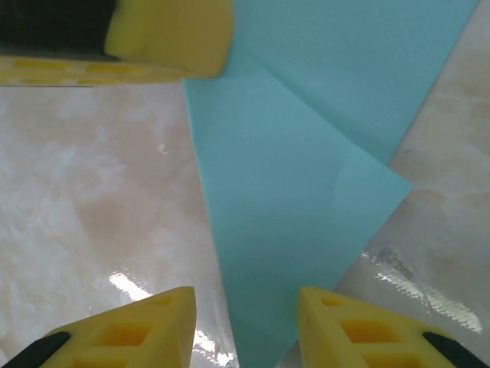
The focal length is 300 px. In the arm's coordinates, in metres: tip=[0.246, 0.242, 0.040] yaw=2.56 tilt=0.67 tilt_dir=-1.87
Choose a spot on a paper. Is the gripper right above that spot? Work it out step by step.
Paper: at (298, 198)
Going straight down, the gripper lands at: (263, 287)
Error right in the image ≈ 0.016 m
Error up in the image ≈ 0.036 m
Image right, in the arm's axes = (cos(yaw), sin(yaw)) = (cos(2.56), sin(2.56)) = (-0.836, 0.549)
Image up, in the arm's axes = (-sin(yaw), cos(yaw)) = (-0.549, -0.836)
Move = error right × image right + error up × image up = 0.016 × (-0.836, 0.549) + 0.036 × (-0.549, -0.836) = (-0.033, -0.021) m
Goal = tip + move = (0.246, 0.242) + (-0.033, -0.021) = (0.213, 0.221) m
Distance to move = √((-0.033)² + (-0.021)²) = 0.039 m
Lined up (within 0.02 m)? 0.039 ≥ 0.02, so no
